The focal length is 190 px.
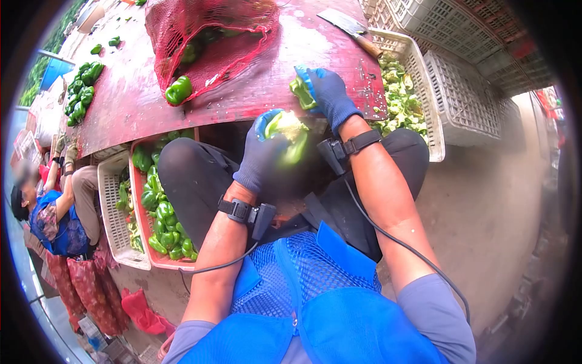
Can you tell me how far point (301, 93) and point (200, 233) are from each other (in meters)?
0.38

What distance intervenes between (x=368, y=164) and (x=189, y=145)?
322 millimetres

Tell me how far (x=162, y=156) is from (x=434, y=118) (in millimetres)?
771

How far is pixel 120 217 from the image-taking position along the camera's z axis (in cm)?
69.8

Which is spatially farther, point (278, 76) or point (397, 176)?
point (278, 76)

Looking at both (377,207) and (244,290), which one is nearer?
(377,207)

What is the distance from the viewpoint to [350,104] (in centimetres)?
29.7

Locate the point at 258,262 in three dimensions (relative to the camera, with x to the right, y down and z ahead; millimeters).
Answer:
(-53, 140, 319)

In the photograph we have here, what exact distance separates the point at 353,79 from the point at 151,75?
0.67 m

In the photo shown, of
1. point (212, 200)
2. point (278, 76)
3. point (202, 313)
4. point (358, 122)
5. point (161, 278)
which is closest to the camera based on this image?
point (202, 313)

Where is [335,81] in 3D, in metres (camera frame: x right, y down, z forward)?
(0.088, -0.196, 0.302)

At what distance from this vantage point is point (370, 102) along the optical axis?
39.8 cm

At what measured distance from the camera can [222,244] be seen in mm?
295

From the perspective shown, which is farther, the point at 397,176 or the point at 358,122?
the point at 358,122

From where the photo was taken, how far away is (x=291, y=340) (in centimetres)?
15.8

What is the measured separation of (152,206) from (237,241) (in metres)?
0.49

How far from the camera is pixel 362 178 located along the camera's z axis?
29.6cm

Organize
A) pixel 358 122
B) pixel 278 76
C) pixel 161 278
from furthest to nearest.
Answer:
1. pixel 161 278
2. pixel 278 76
3. pixel 358 122

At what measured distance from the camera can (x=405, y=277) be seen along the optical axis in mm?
194

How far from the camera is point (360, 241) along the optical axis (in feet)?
1.15

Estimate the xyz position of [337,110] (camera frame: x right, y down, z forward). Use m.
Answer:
(0.085, -0.129, 0.295)

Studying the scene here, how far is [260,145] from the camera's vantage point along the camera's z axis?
1.025 feet

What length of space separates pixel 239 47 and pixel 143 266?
0.89m
